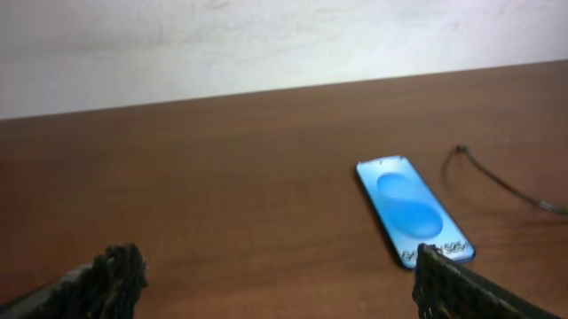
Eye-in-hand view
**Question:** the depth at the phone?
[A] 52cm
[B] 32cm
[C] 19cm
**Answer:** B

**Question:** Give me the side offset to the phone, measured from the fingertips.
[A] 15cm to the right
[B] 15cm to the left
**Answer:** A

